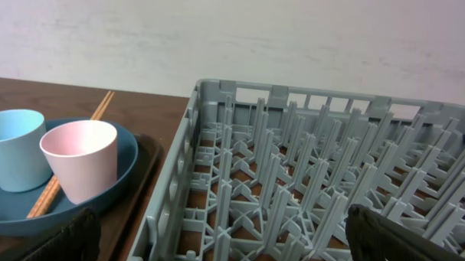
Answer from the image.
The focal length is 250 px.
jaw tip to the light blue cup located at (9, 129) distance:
33.3 centimeters
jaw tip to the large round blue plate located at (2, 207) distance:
31.9 centimeters
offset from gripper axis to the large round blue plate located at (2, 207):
left: 25.1 centimeters and down: 12.2 centimeters
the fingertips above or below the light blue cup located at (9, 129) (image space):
below
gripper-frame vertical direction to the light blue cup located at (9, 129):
down
